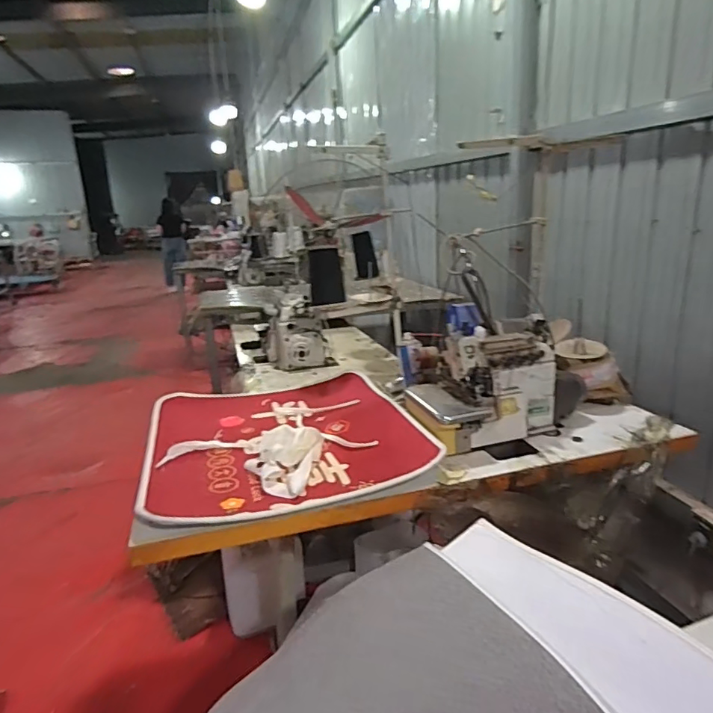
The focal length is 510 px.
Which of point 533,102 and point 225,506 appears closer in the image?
point 225,506

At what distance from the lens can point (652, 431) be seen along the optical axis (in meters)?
1.171

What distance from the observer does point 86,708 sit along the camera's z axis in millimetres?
1356

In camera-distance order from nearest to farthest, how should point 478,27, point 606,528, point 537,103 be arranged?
point 606,528, point 537,103, point 478,27

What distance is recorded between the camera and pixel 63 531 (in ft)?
7.311

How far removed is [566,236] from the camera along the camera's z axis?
1.693 metres

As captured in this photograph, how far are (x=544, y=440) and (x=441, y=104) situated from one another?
6.293 ft

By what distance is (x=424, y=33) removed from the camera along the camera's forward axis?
247.9 centimetres

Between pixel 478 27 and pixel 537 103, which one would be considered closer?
pixel 537 103

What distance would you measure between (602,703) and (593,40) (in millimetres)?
1648

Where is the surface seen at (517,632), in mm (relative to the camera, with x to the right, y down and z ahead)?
(179, 306, 565)

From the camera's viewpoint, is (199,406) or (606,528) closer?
(606,528)

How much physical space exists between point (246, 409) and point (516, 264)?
45.66 inches

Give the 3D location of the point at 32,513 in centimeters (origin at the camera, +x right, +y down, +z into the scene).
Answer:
(-146.4, 71.1, 230.2)

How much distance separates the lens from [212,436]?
118.9 centimetres

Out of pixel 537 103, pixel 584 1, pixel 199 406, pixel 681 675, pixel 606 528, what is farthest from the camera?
pixel 537 103

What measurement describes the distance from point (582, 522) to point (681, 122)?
987 millimetres

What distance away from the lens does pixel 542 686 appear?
1.642ft

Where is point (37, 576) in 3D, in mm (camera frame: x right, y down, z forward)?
(-1242, 858, 1986)

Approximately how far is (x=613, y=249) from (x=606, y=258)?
0.041m

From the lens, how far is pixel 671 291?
1.320m

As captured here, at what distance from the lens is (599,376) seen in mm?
1307

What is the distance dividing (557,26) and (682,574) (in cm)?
168.1
